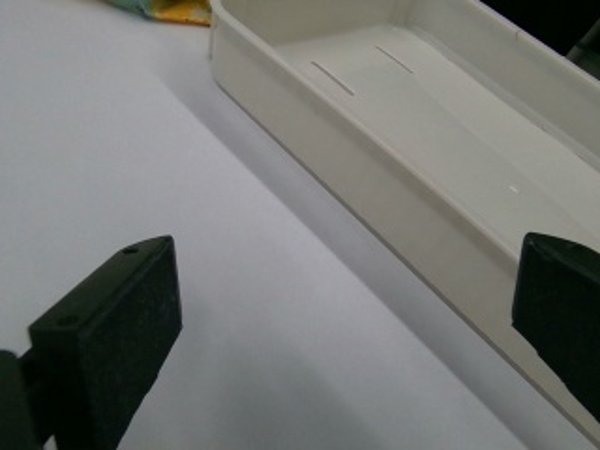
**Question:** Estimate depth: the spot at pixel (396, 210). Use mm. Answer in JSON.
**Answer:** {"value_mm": 159}

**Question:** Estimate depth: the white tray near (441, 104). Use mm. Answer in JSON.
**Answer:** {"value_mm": 258}

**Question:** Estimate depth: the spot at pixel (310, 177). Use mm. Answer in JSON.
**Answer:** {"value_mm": 188}

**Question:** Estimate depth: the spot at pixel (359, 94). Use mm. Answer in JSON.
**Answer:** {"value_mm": 238}

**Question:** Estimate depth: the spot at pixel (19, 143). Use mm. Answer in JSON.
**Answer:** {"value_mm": 153}

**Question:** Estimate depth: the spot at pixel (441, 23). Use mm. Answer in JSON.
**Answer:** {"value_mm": 306}

